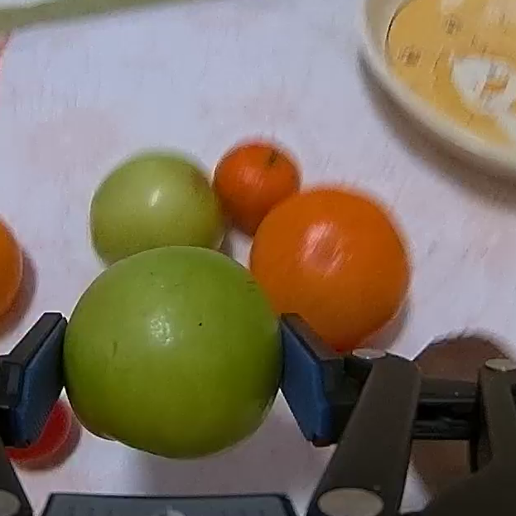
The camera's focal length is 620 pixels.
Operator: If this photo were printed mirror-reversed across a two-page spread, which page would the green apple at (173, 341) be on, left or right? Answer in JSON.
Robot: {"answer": "right"}
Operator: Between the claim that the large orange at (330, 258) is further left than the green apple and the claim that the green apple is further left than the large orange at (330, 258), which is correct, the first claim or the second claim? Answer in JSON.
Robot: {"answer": "the second claim"}
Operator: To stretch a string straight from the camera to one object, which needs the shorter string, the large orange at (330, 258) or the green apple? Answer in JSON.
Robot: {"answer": "the green apple"}
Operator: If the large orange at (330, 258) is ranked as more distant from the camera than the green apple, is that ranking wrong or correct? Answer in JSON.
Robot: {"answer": "correct"}
